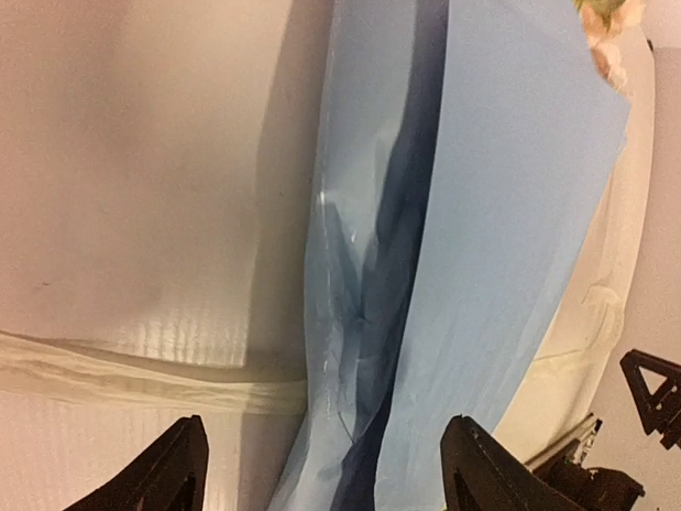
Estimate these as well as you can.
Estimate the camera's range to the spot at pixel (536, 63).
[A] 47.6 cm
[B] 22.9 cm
B
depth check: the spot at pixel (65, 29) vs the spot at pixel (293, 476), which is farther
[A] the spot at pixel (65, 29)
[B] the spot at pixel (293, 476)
B
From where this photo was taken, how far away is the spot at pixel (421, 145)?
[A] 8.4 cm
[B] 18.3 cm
B
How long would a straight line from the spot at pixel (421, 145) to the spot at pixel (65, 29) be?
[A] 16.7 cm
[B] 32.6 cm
A
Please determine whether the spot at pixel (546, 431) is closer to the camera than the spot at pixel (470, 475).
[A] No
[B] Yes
A
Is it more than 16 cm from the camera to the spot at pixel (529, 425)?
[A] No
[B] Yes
B
